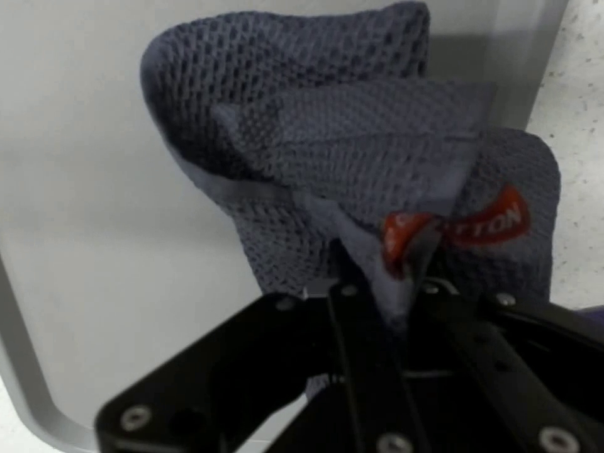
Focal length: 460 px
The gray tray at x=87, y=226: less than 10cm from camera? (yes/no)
no

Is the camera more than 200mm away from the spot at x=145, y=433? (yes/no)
no

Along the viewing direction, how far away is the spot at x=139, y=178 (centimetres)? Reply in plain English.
In camera coordinates, the spot at x=139, y=178 has a depth of 24.9cm.

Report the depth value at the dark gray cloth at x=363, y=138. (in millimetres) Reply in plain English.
The dark gray cloth at x=363, y=138 is at a depth of 146mm.

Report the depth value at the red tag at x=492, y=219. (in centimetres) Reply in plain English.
Seen from the camera, the red tag at x=492, y=219 lies at a depth of 14.8cm.

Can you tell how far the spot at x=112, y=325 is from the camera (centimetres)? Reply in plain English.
The range from the camera to the spot at x=112, y=325 is 30.8cm.

